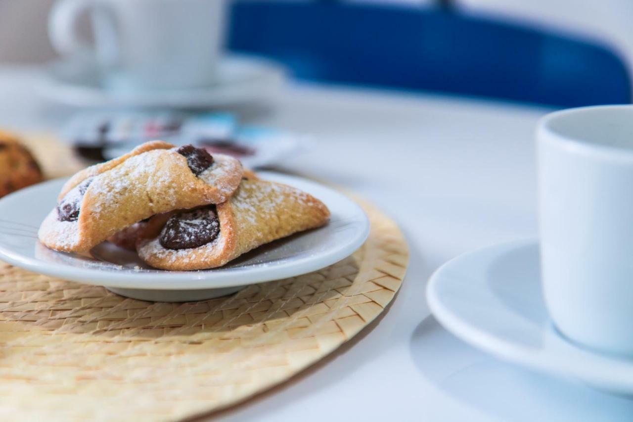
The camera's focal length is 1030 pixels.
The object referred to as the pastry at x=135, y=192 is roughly 79 mm long.
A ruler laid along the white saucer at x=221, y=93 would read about 160 mm.
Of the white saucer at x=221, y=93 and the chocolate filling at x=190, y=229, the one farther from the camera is the white saucer.
